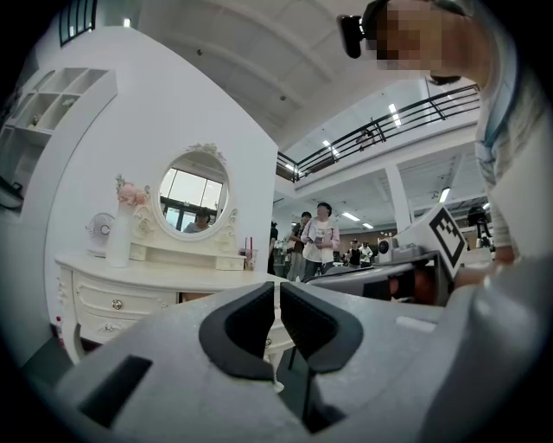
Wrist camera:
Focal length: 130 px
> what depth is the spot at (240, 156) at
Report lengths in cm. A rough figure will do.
100
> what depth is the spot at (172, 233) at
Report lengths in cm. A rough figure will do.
64
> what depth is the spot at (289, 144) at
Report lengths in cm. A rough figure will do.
406
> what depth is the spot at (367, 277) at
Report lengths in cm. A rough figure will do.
9
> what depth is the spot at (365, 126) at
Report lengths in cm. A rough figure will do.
234
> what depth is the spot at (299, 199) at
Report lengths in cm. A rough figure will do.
385
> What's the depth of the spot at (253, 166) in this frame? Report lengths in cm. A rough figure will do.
108
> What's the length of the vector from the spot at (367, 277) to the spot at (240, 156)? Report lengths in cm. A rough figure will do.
114
